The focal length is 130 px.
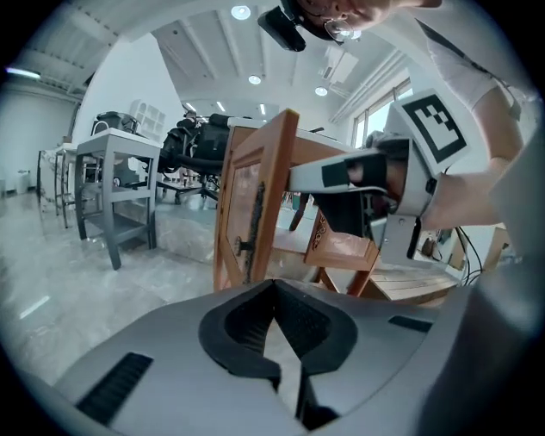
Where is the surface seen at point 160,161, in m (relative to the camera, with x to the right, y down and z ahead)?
(-1.190, -0.600, 1.067)

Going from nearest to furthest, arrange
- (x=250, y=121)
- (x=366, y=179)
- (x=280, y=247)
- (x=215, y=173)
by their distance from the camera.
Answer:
(x=366, y=179), (x=250, y=121), (x=280, y=247), (x=215, y=173)

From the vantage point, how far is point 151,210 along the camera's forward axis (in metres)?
0.761

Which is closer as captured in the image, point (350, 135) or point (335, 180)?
point (335, 180)

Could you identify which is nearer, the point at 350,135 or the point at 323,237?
the point at 323,237

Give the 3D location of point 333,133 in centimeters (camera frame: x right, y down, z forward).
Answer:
(321.9, -442.6, 579.1)

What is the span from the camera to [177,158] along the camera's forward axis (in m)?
1.002

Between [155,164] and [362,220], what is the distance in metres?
1.146

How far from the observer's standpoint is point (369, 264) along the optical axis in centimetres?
41.8

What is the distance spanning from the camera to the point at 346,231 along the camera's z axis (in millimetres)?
150

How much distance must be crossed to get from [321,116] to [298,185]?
25.990ft

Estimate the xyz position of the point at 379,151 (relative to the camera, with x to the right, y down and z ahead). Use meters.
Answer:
(0.101, -0.063, 0.095)

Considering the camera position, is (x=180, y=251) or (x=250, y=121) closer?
(x=250, y=121)

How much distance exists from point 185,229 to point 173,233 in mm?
123

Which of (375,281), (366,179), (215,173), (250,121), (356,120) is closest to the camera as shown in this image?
(366,179)

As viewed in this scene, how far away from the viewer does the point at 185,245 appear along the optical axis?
854mm

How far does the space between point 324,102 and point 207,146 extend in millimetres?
7255

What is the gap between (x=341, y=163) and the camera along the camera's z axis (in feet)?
0.327

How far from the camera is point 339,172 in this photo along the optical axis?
0.335 ft

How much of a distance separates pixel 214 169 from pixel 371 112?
650.4 cm

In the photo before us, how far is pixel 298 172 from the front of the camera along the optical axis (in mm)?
133

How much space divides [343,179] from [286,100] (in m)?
8.040

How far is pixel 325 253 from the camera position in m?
0.407
